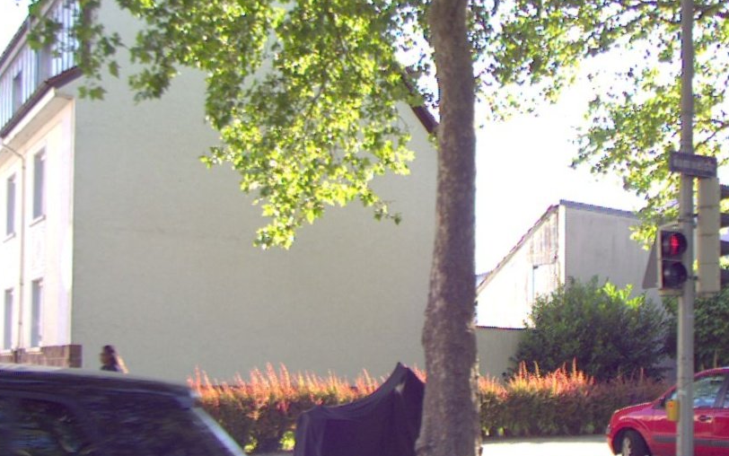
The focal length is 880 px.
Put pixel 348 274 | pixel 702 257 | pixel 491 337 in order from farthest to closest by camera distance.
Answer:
1. pixel 491 337
2. pixel 348 274
3. pixel 702 257

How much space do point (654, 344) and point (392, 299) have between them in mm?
7969

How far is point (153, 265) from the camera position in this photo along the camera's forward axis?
19989 mm

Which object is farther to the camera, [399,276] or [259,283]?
[399,276]

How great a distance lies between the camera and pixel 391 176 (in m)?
23.9

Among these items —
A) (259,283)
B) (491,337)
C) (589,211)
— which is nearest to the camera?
(259,283)

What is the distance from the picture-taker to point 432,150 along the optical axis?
9.88m

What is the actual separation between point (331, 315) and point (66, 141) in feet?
24.1

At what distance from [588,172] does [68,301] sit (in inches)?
460

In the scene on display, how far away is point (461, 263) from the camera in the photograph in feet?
31.5

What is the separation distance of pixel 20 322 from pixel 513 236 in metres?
15.0

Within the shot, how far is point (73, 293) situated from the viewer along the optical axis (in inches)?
746

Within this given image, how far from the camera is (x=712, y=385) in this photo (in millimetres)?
11507

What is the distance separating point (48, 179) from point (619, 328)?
15695 mm

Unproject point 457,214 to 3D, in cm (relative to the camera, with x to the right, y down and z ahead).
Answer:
(100, -14, 962)

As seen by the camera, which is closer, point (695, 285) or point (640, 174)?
point (695, 285)

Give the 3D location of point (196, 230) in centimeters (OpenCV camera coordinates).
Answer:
(-387, 7, 2064)

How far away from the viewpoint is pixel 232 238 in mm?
21100

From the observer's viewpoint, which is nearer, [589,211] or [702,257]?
[702,257]

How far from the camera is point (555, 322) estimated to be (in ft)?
80.7

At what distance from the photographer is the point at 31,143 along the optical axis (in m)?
22.3

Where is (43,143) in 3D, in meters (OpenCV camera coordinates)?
(-7.46, -1.84, 21.20)

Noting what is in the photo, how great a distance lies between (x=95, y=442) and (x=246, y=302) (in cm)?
1876
